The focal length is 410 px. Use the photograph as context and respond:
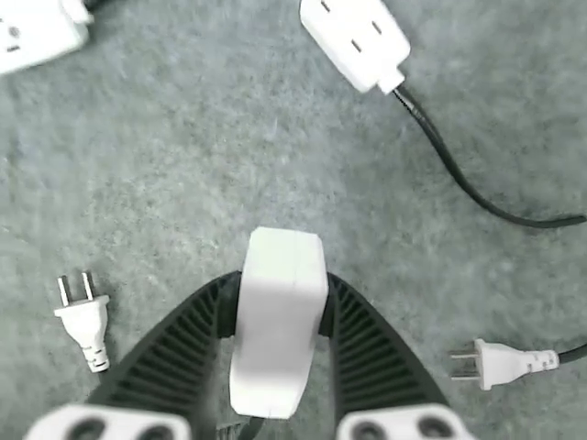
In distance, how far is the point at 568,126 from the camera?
0.711 ft

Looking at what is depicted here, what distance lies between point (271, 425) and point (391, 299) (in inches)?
3.86

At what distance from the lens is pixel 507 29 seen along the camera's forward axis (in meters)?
0.213

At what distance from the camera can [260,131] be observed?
0.218m

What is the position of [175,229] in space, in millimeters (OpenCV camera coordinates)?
(-68, 5, 223)

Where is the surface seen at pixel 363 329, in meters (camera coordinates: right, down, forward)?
(0.015, 0.027, 0.104)

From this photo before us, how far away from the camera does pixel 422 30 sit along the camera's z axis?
8.40 inches

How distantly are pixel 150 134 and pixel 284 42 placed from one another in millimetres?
85

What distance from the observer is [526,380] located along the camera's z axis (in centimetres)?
22.9

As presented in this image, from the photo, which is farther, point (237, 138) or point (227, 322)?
point (237, 138)

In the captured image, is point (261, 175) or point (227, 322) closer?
point (227, 322)

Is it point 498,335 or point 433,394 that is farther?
point 498,335

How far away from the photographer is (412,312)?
0.226 m

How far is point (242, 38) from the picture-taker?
8.41 inches

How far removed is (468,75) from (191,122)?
0.480 feet

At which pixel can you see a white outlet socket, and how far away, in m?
(276, 321), 0.116 m

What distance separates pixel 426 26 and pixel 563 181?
0.108 metres

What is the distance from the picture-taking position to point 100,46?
21.5cm
